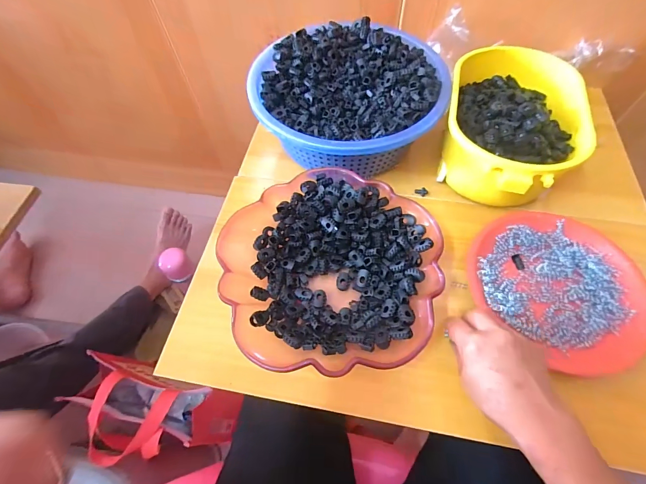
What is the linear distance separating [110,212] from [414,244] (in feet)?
4.217

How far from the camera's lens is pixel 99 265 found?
117.0 cm

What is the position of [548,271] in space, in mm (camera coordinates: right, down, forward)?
(277, 36, 389)

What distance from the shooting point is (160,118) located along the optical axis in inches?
29.52

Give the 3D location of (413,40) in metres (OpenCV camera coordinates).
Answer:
(0.138, -0.308, 0.483)

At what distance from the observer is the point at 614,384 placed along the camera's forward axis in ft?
1.165

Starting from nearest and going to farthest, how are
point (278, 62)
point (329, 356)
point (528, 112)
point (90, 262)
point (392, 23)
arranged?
point (329, 356)
point (528, 112)
point (278, 62)
point (392, 23)
point (90, 262)

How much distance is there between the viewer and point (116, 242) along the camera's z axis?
4.037 ft

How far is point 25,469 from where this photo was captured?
0.094 meters

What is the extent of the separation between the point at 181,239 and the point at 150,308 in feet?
0.665

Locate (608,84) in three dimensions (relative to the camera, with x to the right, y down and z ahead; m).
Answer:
(0.495, -0.273, 0.549)

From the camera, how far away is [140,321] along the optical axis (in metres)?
0.792

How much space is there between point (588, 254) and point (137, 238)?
1.413m

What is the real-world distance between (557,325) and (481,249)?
0.115 metres

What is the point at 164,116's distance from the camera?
2.467 ft

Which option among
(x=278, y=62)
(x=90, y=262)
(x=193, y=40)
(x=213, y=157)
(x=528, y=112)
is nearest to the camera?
(x=528, y=112)

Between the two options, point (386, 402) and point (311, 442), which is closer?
point (386, 402)

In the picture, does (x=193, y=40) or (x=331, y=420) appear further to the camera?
(x=193, y=40)

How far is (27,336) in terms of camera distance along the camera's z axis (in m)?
0.835

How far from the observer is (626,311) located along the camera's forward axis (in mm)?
352

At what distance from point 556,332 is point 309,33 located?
0.527m

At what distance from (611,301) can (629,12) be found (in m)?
0.462
